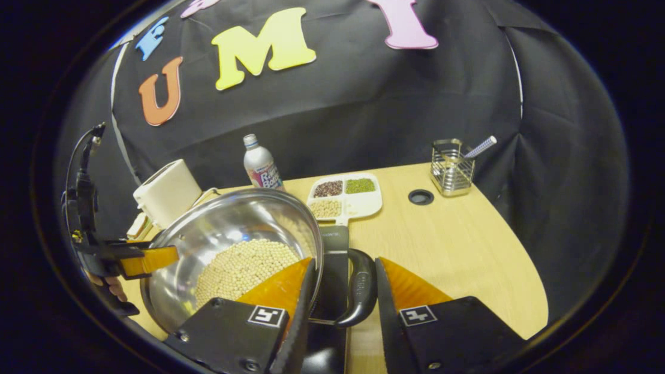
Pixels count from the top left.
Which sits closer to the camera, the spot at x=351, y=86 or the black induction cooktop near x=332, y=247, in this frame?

black induction cooktop near x=332, y=247

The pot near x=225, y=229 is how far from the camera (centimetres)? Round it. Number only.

25

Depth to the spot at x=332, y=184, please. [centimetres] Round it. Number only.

48

